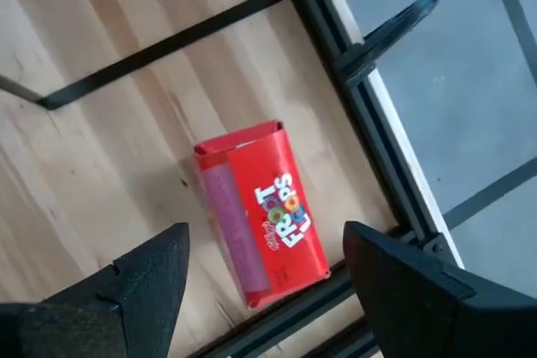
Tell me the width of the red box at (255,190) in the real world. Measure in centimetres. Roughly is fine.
4 centimeters.
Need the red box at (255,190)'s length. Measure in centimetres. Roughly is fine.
7 centimeters.
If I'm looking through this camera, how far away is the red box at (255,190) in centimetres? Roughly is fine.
13 centimeters.
